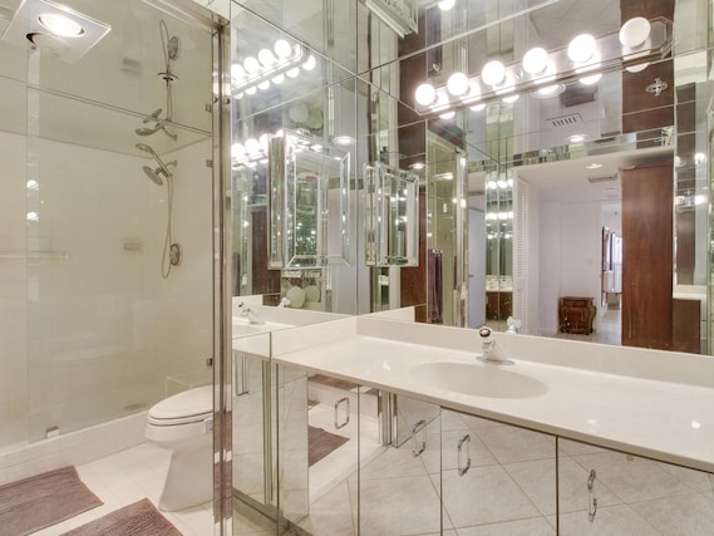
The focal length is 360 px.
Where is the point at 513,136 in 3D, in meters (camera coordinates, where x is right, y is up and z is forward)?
(0.73, 0.61, 1.62)

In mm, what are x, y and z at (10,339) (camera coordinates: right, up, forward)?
(-1836, -380, 1974)

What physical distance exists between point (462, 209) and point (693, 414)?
3.83 feet

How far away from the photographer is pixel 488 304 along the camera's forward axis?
170 centimetres

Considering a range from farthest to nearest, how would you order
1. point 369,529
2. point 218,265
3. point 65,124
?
point 65,124, point 218,265, point 369,529

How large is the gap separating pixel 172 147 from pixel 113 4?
0.56 meters

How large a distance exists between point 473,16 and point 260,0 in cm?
103

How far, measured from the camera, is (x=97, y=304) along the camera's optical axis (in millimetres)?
1979

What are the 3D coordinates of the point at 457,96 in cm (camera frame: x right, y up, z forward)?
(50, 85, 176)

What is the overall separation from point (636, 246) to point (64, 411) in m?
2.82

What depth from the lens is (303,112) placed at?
6.07 feet

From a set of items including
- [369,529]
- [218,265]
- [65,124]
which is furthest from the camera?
[65,124]

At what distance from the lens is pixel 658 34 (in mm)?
1297

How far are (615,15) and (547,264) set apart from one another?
1014 mm

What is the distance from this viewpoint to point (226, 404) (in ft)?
5.09

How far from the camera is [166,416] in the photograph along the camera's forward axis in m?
1.72

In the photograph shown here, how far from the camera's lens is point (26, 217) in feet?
6.40

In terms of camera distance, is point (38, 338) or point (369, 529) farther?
point (38, 338)

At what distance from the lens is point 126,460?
178cm

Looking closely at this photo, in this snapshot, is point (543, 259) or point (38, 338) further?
point (38, 338)

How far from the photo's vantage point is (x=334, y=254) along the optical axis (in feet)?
6.44

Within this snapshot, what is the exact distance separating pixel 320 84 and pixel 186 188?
0.89m

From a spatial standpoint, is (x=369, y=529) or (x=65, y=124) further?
(x=65, y=124)
